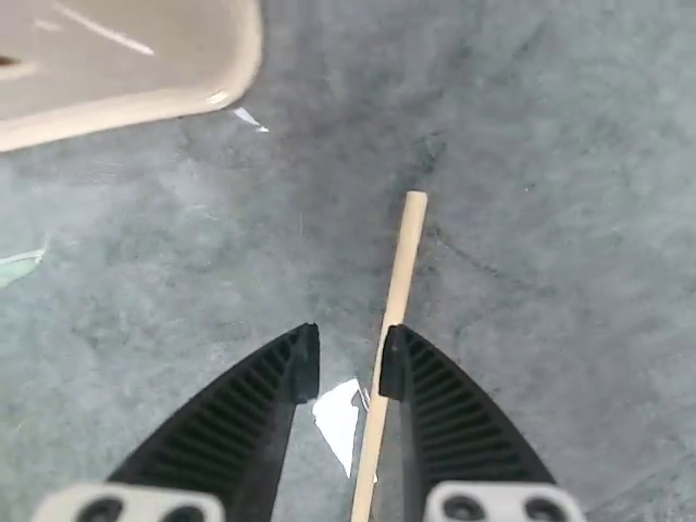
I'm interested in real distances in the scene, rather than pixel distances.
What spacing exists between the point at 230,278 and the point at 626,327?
0.403 feet

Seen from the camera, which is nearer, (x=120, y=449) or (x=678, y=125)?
(x=678, y=125)

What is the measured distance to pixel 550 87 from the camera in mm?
138

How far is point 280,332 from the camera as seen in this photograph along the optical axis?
0.16m

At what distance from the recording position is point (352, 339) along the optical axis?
15.8cm

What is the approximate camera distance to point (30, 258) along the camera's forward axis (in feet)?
0.54

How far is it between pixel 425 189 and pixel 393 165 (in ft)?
0.04

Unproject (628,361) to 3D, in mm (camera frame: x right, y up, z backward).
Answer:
(81, -30, -148)

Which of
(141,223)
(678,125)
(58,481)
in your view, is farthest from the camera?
(58,481)

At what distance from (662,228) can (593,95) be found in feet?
0.14

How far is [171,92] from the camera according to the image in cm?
14.5

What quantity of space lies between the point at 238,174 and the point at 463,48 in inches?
2.99

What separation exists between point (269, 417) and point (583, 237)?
0.10m

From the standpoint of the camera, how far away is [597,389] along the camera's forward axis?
15.0 centimetres

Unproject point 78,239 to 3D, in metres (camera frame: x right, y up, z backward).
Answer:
(-0.093, 0.007, -0.163)

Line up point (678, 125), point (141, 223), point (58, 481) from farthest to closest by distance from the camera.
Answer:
point (58, 481) > point (141, 223) > point (678, 125)

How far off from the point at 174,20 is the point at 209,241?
6.6 centimetres

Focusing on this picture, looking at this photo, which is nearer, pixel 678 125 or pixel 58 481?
pixel 678 125

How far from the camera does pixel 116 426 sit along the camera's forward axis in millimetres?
173

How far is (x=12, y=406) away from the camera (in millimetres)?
177

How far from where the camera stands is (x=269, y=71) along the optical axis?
146 mm

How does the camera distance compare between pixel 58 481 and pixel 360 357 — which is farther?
pixel 58 481

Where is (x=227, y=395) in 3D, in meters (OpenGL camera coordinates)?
(-0.027, -0.027, -0.101)
